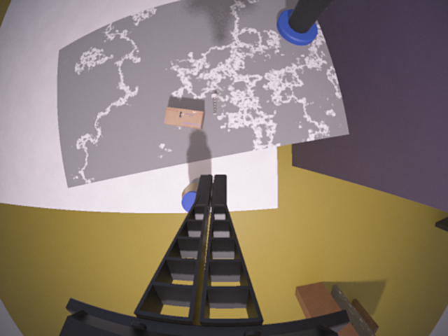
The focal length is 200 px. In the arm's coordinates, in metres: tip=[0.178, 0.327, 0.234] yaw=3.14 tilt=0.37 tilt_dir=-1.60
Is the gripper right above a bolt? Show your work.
Bolt: at (214, 102)
Spot straight below the gripper: (220, 161)
Error right in the picture ≈ -0.009 m
Error up in the picture ≈ 0.109 m
Picture right, in the arm's axes = (cos(yaw), sin(yaw)) = (cos(3.14), sin(3.14)) = (-1.000, 0.002)
Picture up, in the arm's axes = (-sin(yaw), cos(yaw)) = (-0.002, -1.000)
Move = error right × picture right + error up × picture up = -0.009 × (-1.000, 0.002) + 0.109 × (-0.002, -1.000) = (0.009, -0.109) m
Target = tip + move = (0.178, 0.327) + (0.009, -0.109) = (0.187, 0.218) m
Distance to move = √(0.009² + (-0.109)²) = 0.109 m
Lined up (within 0.02 m)? 0.109 ≥ 0.02, so no
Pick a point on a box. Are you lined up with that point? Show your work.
Box: at (184, 117)
Spot straight below the gripper: (220, 161)
Error right in the picture ≈ -0.061 m
Error up in the picture ≈ 0.078 m
Picture right, in the arm's axes = (cos(yaw), sin(yaw)) = (cos(3.14), sin(3.14)) = (-1.000, 0.002)
Picture up, in the arm's axes = (-sin(yaw), cos(yaw)) = (-0.002, -1.000)
Move = error right × picture right + error up × picture up = -0.061 × (-1.000, 0.002) + 0.078 × (-0.002, -1.000) = (0.061, -0.078) m
Target = tip + move = (0.178, 0.327) + (0.061, -0.078) = (0.239, 0.249) m
Distance to move = √(0.061² + (-0.078)²) = 0.099 m
Lined up (within 0.02 m)? 0.099 ≥ 0.02, so no
